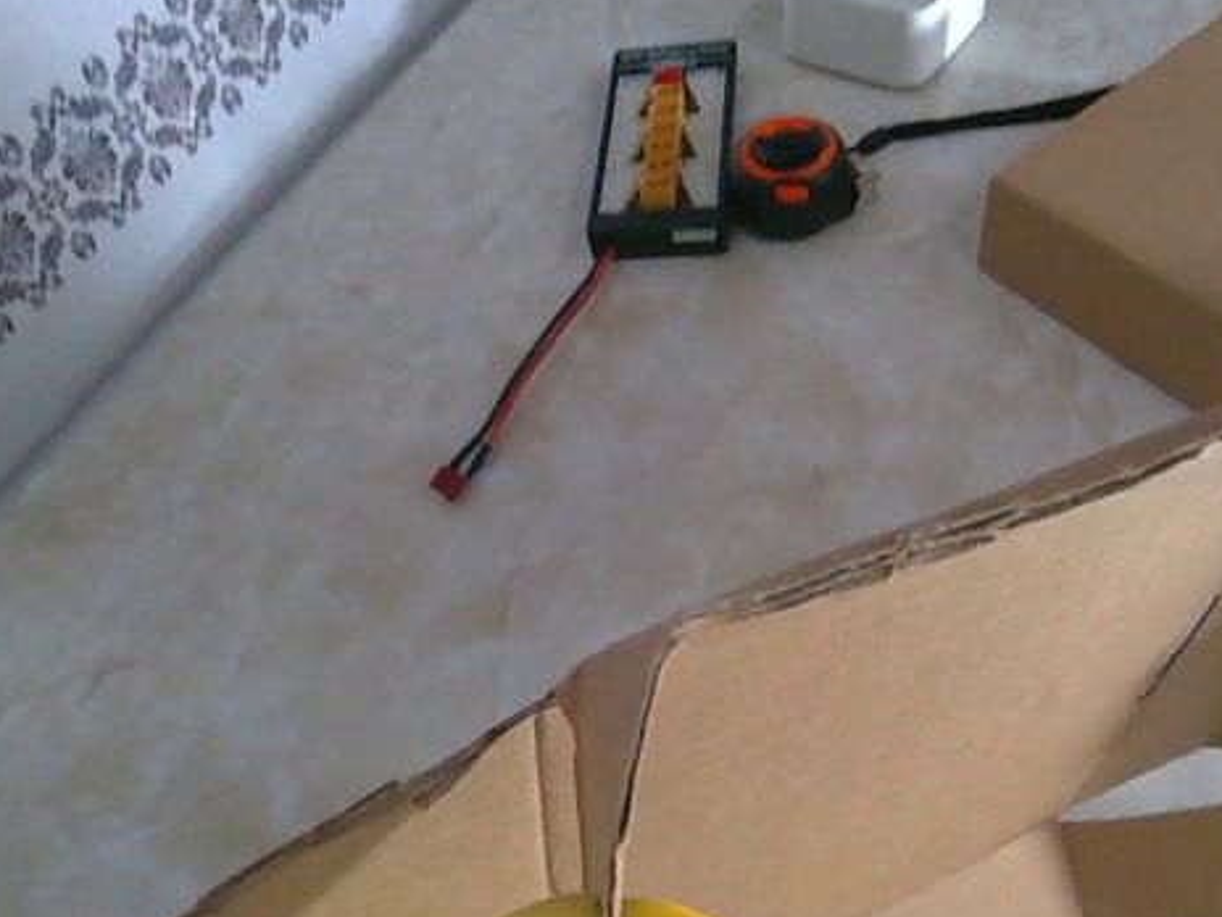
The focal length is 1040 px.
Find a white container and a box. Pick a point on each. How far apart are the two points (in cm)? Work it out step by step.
White container: pixel (878, 9), depth ≈ 50.8 cm
Box: pixel (1173, 225), depth ≈ 39.3 cm
Difference across the image ≈ 16.7 cm
Depth difference = 50.8 - 39.3 = 11.5 cm
Straight-line distance = sqrt(difference across the image^2 + depth difference^2) = sqrt(16.7^2 + 11.5^2) = 20.3 cm
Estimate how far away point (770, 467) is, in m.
0.432
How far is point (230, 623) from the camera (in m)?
0.440
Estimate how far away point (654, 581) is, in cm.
41.4
